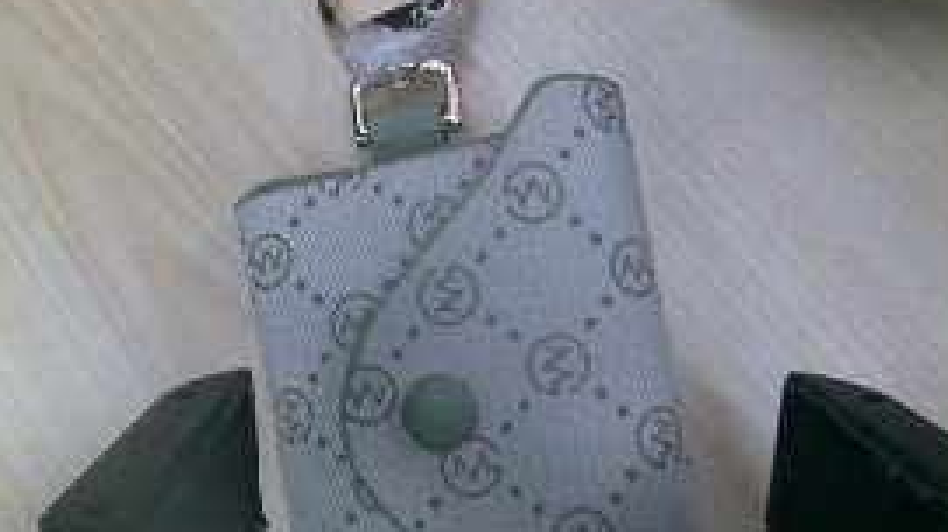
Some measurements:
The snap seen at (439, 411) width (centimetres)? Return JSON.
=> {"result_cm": 1.0}
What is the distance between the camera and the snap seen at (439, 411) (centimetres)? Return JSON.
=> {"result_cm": 10.6}
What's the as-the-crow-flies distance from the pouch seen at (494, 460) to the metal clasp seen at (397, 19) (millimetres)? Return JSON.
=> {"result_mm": 75}
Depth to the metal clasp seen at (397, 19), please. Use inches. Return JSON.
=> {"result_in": 4.9}
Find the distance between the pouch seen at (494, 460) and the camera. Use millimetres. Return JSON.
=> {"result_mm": 107}
